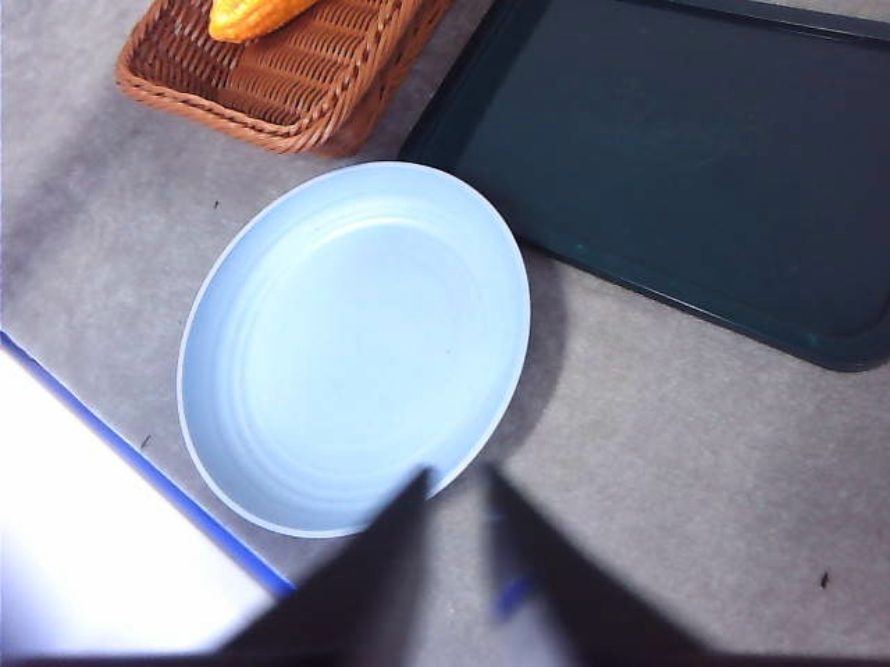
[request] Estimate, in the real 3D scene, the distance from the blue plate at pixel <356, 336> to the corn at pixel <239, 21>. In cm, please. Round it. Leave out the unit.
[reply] 23
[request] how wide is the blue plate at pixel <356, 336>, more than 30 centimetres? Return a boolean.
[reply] false
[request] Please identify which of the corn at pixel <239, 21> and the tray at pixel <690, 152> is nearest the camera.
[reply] tray
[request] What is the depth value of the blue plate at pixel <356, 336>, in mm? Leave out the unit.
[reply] 341
